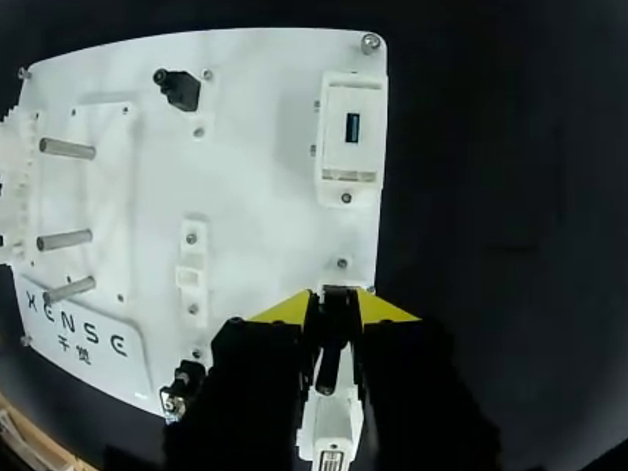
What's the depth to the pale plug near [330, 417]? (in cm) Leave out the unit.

12

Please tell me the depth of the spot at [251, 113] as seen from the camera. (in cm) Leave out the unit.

14

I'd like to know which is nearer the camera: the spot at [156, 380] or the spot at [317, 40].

spot at [317, 40]

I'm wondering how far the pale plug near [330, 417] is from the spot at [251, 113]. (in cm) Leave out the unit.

15

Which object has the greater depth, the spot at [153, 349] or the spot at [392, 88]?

spot at [153, 349]

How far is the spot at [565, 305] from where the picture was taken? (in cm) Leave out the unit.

15

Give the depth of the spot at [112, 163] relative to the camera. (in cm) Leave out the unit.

15

